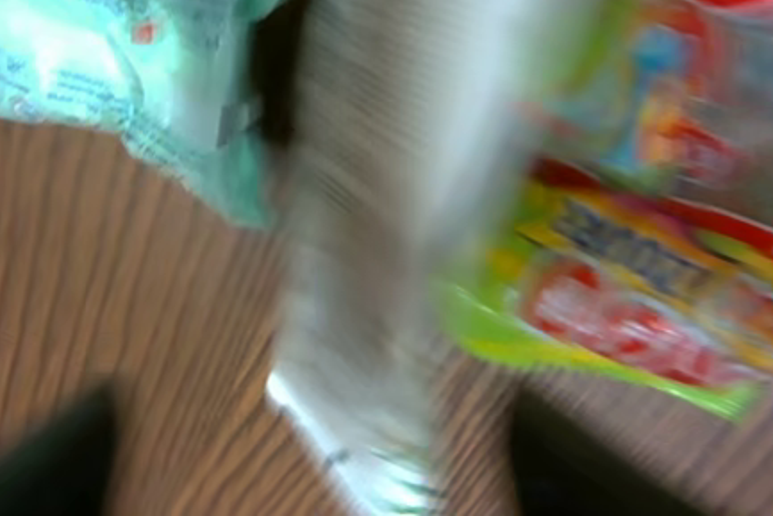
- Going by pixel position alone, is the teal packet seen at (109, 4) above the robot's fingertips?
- yes
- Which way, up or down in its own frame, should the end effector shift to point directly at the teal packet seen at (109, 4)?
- up
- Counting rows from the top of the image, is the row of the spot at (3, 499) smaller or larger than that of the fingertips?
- larger
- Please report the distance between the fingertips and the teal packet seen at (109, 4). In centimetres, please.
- 10.2 centimetres
